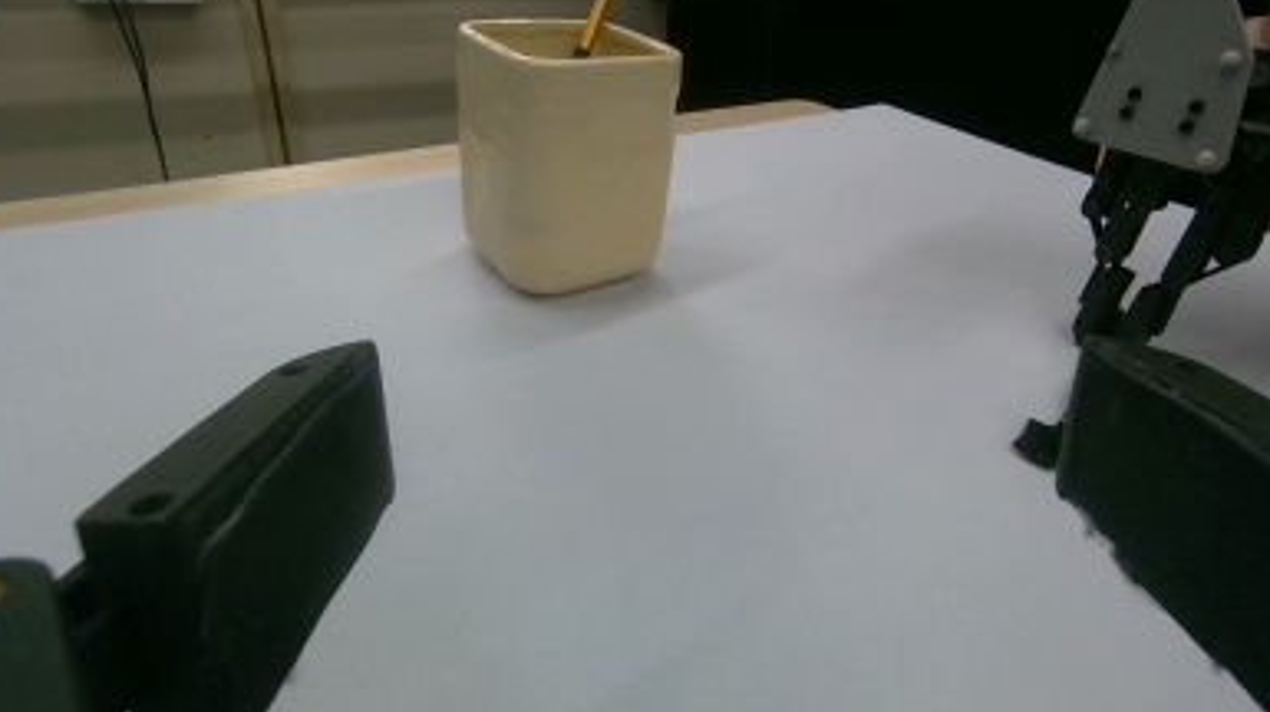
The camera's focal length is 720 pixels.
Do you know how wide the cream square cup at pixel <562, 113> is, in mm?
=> Measured across, the cream square cup at pixel <562, 113> comes to 95 millimeters.
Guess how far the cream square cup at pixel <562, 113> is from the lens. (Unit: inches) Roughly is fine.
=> In this image, the depth of the cream square cup at pixel <562, 113> is roughly 11 inches.
